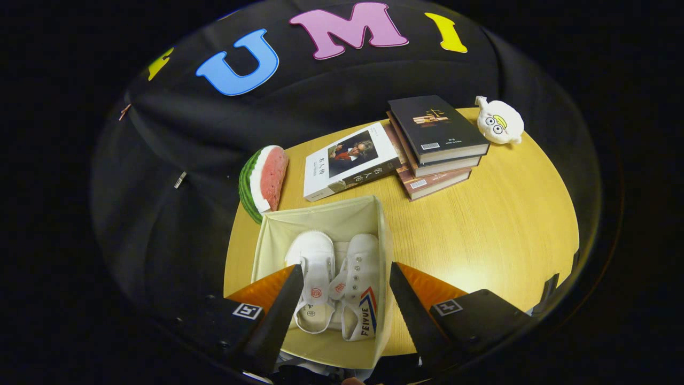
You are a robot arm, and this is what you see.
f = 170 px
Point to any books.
(435,144)
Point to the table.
(481,224)
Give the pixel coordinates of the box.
(320,219)
